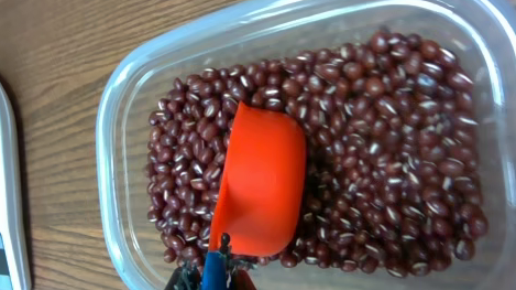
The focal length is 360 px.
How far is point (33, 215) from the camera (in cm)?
31.4
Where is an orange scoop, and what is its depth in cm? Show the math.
Pixel: (261, 191)
Endpoints: (247, 255), (277, 112)
Apparent size = √((277 - 247)² + (255 - 112)²) = 146 px
Actual size ≈ 5.6 cm
Depth = focal length × actual size / apparent size = 360 × 5.6 / 146 = 13.8 cm
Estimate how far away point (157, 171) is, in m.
0.166
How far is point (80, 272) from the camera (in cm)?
28.2
